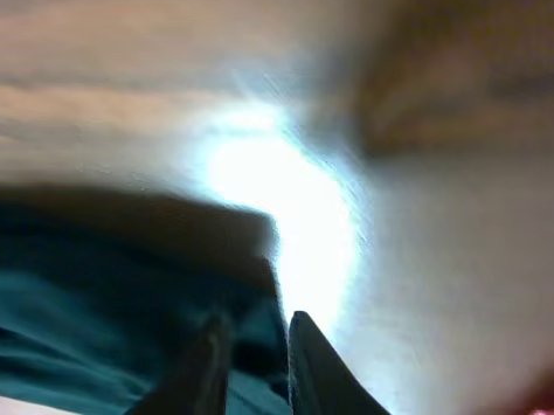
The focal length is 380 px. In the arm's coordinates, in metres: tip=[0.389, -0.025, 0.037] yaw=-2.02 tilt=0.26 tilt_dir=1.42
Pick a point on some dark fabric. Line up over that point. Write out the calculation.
Dark fabric: pixel (36, 274)
Where the gripper would land: (292, 234)
Offset right in the picture ≈ -0.095 m
Offset up in the picture ≈ -0.018 m
Picture right, in the arm's axes = (cos(yaw), sin(yaw)) = (cos(-2.02), sin(-2.02)) = (-0.434, -0.901)
Picture up, in the arm's axes = (-sin(yaw), cos(yaw)) = (0.901, -0.434)
Move = offset right × picture right + offset up × picture up = -0.095 × (-0.434, -0.901) + (-0.018) × (0.901, -0.434) = (0.025, 0.093) m
Goal = tip + move = (0.389, -0.025) + (0.025, 0.093) = (0.414, 0.068) m
Length of the move = √(0.025² + 0.093²) = 0.096 m
Lined up before the move (within 0.02 m)? 0.096 ≥ 0.02, so no
